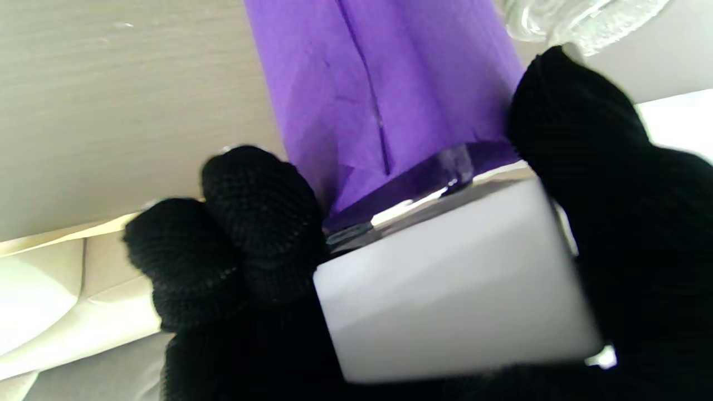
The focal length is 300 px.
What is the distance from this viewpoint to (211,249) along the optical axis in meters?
0.07

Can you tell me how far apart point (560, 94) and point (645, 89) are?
0.53 metres

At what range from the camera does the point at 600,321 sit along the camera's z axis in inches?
2.30

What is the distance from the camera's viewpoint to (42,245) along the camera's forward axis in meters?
0.35

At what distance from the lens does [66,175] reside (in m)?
0.25

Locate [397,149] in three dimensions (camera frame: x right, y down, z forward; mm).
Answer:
(8, -12, 75)

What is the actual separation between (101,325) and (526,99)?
17.07 inches

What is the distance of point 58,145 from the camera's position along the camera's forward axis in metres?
0.21

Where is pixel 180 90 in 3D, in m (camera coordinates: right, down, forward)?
(-0.116, -0.068, 0.192)

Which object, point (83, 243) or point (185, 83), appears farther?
point (83, 243)

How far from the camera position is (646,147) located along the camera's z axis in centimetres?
5.9

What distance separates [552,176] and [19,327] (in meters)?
0.50

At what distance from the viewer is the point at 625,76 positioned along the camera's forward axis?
364 millimetres

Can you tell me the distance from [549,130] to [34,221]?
0.47 meters

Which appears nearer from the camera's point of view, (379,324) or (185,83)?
(379,324)

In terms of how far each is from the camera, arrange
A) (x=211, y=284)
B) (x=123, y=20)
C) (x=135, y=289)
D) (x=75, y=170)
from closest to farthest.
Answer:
(x=211, y=284) → (x=123, y=20) → (x=75, y=170) → (x=135, y=289)

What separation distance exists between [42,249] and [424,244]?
476mm

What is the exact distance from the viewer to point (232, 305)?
0.256 ft

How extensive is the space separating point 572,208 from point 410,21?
0.192 ft

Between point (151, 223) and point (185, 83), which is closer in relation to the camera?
point (151, 223)

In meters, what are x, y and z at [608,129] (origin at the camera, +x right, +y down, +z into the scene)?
(0.049, -0.014, 0.061)

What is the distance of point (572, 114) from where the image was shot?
0.06 m

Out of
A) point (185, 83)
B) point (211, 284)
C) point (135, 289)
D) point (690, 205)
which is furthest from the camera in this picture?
point (135, 289)
